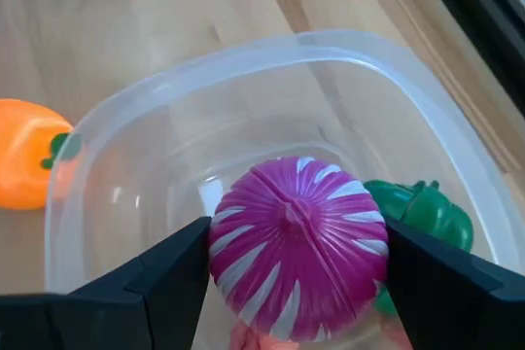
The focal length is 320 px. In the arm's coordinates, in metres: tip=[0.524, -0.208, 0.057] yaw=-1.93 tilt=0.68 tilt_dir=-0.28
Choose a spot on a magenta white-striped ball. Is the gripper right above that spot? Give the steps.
Magenta white-striped ball: at (298, 253)
Spot straight below the gripper: (299, 231)
Offset right in the image ≈ -0.002 m
Offset up in the image ≈ -0.010 m
Image right, in the arm's axes = (cos(yaw), sin(yaw)) = (cos(-1.93), sin(-1.93)) = (-0.352, -0.936)
Image up, in the arm's axes = (-sin(yaw), cos(yaw)) = (0.936, -0.352)
Move = offset right × image right + offset up × image up = -0.002 × (-0.352, -0.936) + (-0.010) × (0.936, -0.352) = (-0.009, 0.005) m
Goal = tip + move = (0.524, -0.208) + (-0.009, 0.005) = (0.515, -0.203) m
Length of the move = √((-0.009)² + 0.005²) = 0.010 m
Lined up (within 0.02 m)? 0.010 < 0.02, so yes
